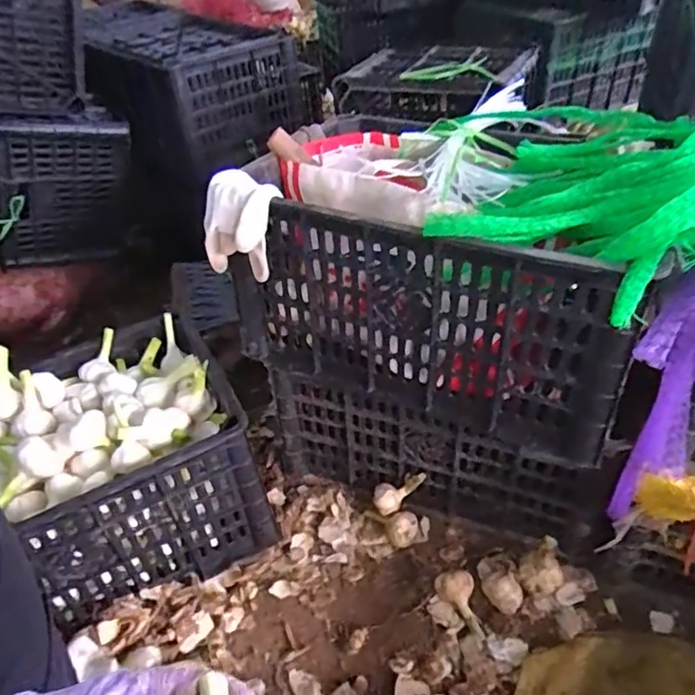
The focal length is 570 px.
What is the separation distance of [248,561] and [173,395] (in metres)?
0.238

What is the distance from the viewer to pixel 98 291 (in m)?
1.256

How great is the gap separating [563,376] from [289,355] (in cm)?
32.1

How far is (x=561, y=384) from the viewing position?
53.6 centimetres

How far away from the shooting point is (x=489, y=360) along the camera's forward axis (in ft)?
1.868

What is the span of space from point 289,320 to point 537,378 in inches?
11.41

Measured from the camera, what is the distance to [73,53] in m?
1.030

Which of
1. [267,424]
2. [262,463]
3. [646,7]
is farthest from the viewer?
[646,7]

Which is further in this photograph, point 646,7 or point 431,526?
point 646,7

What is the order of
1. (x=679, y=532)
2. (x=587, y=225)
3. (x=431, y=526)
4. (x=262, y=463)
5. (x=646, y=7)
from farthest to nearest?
(x=646, y=7)
(x=262, y=463)
(x=431, y=526)
(x=679, y=532)
(x=587, y=225)

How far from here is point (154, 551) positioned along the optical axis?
2.261 feet

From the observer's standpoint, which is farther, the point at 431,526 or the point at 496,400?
the point at 431,526

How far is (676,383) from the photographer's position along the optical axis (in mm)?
496

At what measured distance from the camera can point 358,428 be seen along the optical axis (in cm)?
74.9

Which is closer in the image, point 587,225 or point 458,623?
point 587,225

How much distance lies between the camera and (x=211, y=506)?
0.692 metres

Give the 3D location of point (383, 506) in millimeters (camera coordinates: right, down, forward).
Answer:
(49, 216, 775)

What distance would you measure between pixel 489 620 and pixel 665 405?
35.1cm

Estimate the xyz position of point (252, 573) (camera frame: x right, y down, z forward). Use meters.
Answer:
(-0.123, 0.290, 0.731)

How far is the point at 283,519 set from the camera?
78.2 centimetres

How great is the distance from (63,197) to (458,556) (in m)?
0.950

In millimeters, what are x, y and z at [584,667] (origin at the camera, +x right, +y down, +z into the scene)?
(268, 362, 644)

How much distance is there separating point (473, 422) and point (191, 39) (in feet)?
3.627
